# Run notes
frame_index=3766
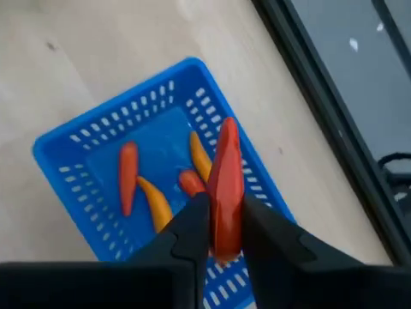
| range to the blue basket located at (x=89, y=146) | 19.6 centimetres |
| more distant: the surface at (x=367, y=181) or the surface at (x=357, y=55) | The surface at (x=357, y=55) |
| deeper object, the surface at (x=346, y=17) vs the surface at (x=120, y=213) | The surface at (x=346, y=17) |
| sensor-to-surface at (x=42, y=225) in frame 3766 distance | 20.0 centimetres |
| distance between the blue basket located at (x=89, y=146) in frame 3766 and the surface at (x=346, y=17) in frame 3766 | 121.7 centimetres |
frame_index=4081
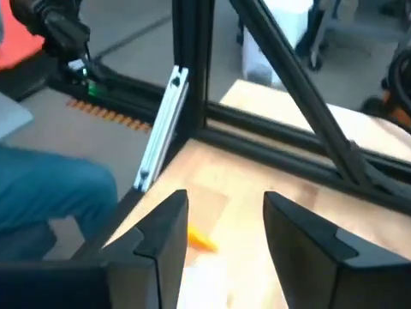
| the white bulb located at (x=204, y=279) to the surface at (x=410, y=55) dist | 187.0 centimetres |
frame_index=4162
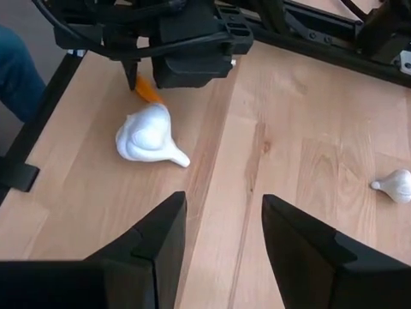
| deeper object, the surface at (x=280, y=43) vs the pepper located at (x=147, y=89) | The surface at (x=280, y=43) |
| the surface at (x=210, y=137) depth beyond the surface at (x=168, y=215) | 23.2 centimetres |
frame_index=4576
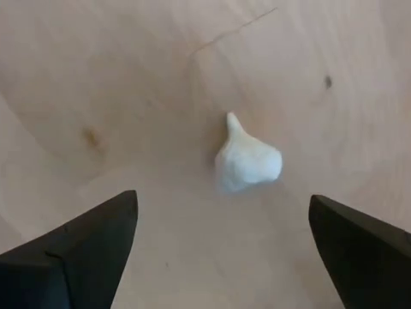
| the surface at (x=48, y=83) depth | 13.6 centimetres |
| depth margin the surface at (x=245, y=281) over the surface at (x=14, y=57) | 6.0 centimetres |
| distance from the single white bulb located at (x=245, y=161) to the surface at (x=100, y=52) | 8.6 centimetres |
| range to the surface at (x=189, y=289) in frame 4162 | 25.0 centimetres |
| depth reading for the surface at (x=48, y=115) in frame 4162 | 29.2 centimetres |
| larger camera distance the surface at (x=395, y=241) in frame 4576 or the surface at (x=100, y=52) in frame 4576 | The surface at (x=100, y=52) in frame 4576 |
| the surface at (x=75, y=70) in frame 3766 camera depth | 21.0 centimetres |
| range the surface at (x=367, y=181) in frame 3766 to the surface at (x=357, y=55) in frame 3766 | 105.7 centimetres |
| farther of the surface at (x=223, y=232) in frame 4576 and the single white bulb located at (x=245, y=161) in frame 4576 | The surface at (x=223, y=232) in frame 4576 |
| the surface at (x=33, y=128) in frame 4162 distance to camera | 28.4 centimetres |
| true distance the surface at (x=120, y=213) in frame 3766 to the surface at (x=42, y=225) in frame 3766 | 5.6 centimetres |
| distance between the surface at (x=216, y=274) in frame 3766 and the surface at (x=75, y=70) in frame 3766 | 18.6 centimetres |
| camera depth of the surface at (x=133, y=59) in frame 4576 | 13.6 centimetres |
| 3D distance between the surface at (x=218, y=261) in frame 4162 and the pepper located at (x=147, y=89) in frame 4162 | 20.0 centimetres |
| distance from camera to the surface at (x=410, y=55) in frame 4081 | 156.5 centimetres |
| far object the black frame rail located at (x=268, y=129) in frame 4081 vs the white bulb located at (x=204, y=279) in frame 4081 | The black frame rail |
